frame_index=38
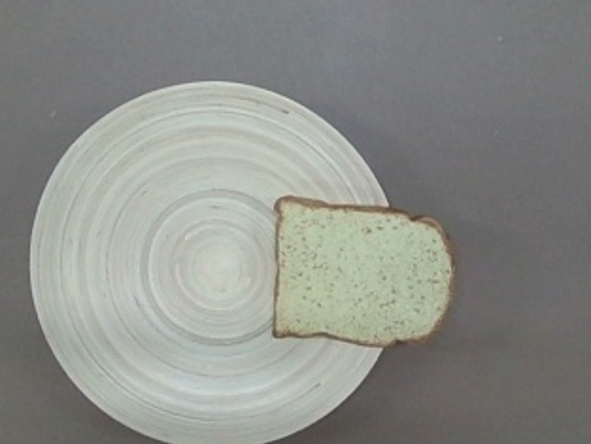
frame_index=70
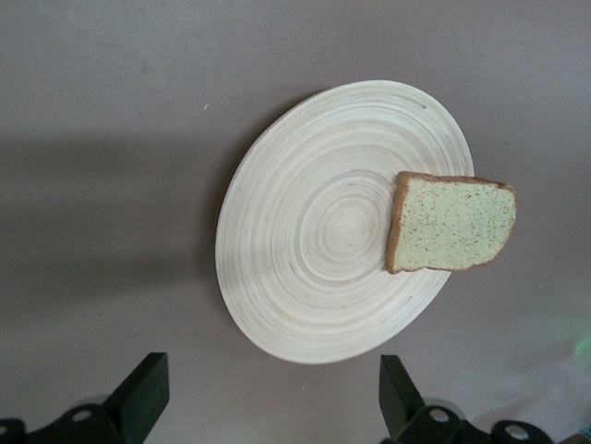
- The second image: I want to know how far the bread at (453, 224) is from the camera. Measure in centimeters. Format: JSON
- {"answer_cm": 39.4}
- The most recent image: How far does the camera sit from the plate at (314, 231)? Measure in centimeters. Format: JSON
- {"answer_cm": 37.1}
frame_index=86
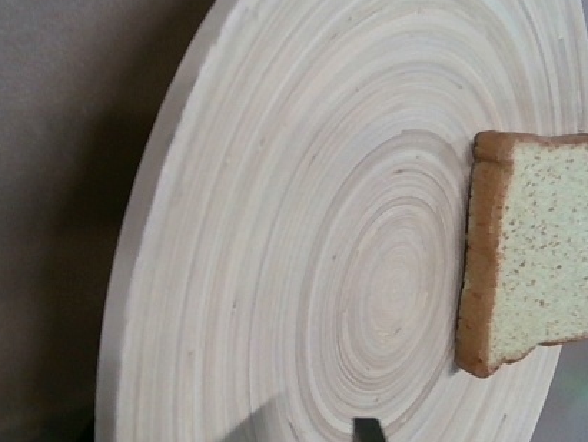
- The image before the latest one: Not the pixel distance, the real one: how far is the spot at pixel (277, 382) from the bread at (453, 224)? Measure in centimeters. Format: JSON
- {"answer_cm": 28.1}
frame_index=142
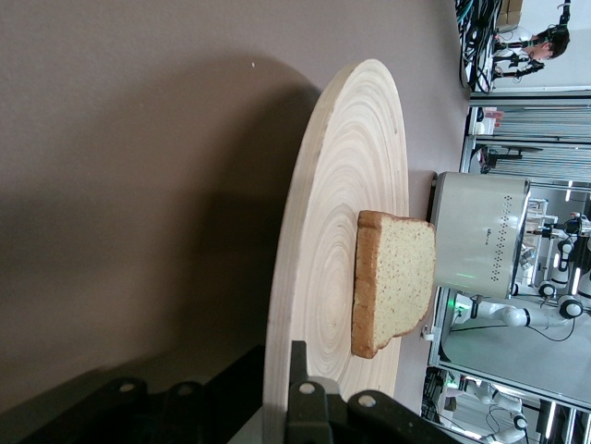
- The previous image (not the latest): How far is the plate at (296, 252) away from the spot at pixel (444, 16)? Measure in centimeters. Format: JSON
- {"answer_cm": 10.2}
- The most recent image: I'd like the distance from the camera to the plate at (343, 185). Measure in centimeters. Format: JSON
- {"answer_cm": 18.7}
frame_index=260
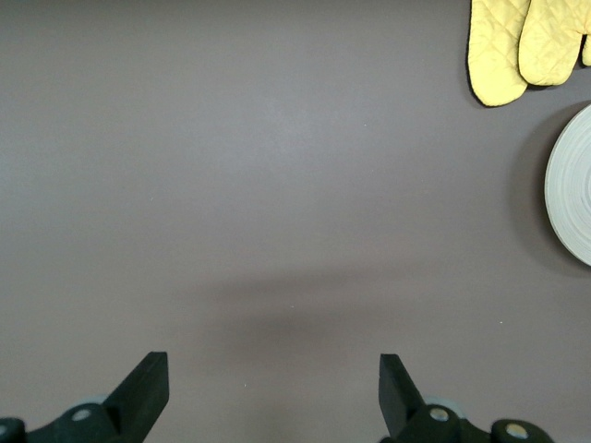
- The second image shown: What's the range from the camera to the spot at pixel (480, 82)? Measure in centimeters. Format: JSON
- {"answer_cm": 40.5}
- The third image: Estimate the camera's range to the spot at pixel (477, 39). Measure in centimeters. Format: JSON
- {"answer_cm": 22.3}
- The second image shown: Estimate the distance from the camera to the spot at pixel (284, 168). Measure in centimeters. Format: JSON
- {"answer_cm": 31.6}
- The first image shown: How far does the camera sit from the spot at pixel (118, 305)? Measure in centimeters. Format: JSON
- {"answer_cm": 61.1}
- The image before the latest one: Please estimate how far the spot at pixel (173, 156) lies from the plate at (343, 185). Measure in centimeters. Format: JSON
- {"answer_cm": 8.6}
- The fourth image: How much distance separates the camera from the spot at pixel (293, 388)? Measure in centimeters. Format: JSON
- {"answer_cm": 11.7}
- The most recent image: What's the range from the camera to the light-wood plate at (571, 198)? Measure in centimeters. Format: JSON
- {"answer_cm": 56.7}
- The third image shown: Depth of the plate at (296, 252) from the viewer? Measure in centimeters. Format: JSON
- {"answer_cm": 17.5}
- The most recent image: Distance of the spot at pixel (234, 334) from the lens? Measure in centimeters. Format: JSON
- {"answer_cm": 61.6}
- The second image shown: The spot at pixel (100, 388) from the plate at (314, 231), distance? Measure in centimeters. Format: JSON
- {"answer_cm": 25.9}
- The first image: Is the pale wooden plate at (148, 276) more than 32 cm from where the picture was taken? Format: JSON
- {"answer": true}
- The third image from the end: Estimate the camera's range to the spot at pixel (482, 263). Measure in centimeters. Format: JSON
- {"answer_cm": 26.0}
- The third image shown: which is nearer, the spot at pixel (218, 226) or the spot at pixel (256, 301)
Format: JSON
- {"answer": "spot at pixel (218, 226)"}
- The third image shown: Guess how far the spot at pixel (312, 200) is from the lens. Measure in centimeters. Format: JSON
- {"answer_cm": 17.7}
